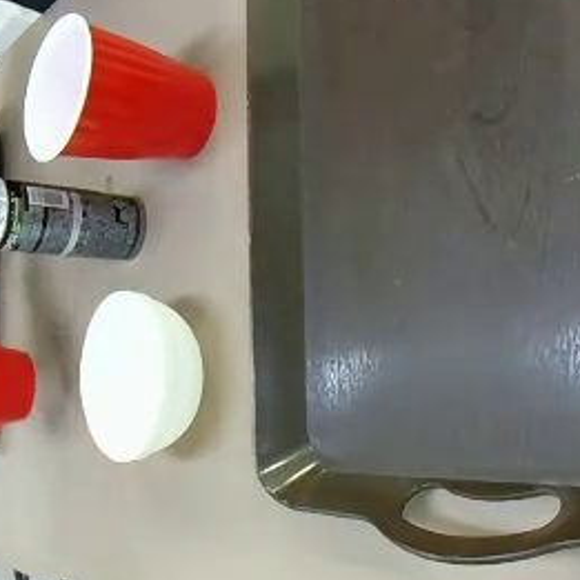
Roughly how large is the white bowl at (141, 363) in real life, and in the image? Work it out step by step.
True size ≈ 10.5 cm
Opposite edges: (141, 294), (141, 458)
Apparent size = 458 - 294 = 164 px
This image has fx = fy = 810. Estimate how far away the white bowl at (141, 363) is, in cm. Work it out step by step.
Distance = focal length · true size / apparent size = 810 · 10.5 / 164 = 51.9 cm
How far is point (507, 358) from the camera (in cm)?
35.2
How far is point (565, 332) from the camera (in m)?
0.329
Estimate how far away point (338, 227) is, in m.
0.432
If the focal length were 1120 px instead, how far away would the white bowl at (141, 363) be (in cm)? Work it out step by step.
Distance = focal length · true size / apparent size = 1120 · 10.5 / 164 = 71.7 cm
